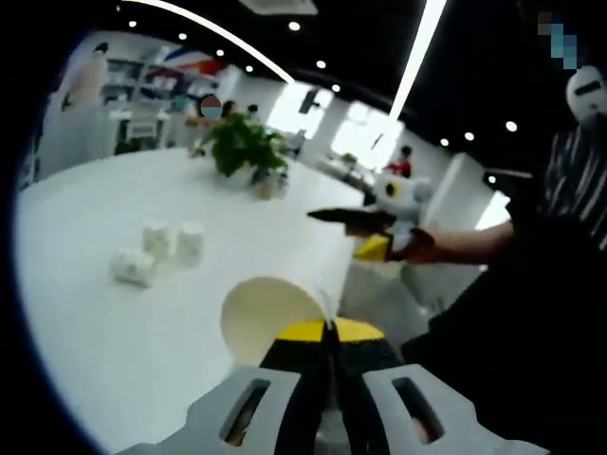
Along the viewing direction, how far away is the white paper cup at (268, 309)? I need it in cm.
Looks like 10.6 cm.
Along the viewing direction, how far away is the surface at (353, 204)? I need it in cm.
141.6 cm or so.
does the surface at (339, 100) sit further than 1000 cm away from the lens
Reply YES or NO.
NO.
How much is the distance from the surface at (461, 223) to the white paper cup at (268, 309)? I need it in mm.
Roughly 5617 mm.
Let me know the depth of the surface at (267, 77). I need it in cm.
Its depth is about 453.1 cm.
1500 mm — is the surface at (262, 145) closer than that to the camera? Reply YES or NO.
YES.
